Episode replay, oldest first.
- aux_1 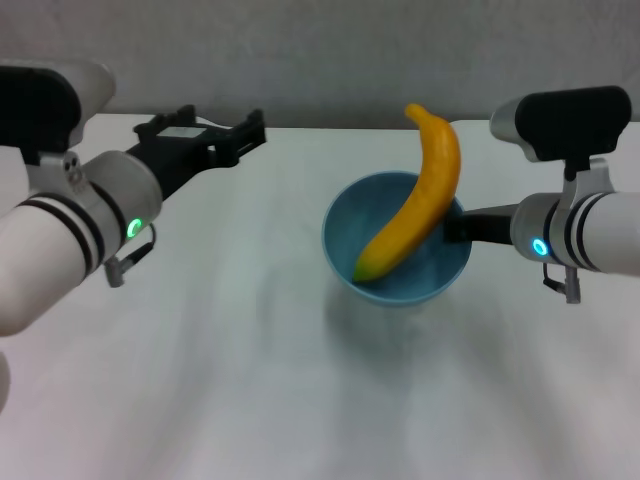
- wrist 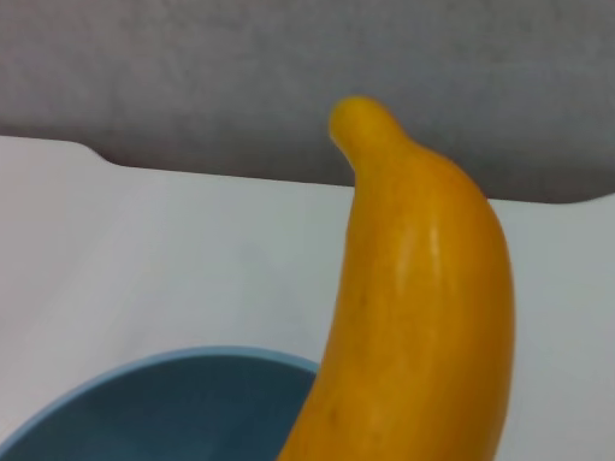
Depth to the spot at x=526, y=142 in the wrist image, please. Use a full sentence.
The distance from the camera to the spot at x=526, y=142 in the wrist image is 469 millimeters.
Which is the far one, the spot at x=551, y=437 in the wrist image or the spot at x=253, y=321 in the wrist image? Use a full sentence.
Comparing the spot at x=551, y=437 in the wrist image with the spot at x=253, y=321 in the wrist image, the object at greater depth is the spot at x=253, y=321 in the wrist image.
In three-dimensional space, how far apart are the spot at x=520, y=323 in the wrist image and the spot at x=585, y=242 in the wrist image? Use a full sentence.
The vector from the spot at x=520, y=323 in the wrist image to the spot at x=585, y=242 in the wrist image has a length of 76 millimeters.
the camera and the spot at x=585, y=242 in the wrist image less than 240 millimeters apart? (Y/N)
N
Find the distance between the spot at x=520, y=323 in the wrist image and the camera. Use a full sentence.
Seen from the camera, the spot at x=520, y=323 in the wrist image lies at a depth of 387 millimeters.
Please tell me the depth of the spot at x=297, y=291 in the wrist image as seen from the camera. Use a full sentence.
The range from the camera to the spot at x=297, y=291 in the wrist image is 422 millimeters.
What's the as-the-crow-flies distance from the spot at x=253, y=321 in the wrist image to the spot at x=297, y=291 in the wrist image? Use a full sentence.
The Euclidean distance from the spot at x=253, y=321 in the wrist image to the spot at x=297, y=291 in the wrist image measures 33 millimeters.
